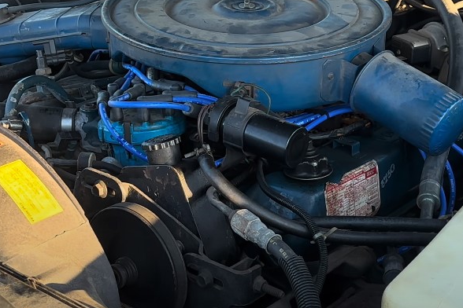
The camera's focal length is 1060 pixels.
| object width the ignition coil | 0.06 m |
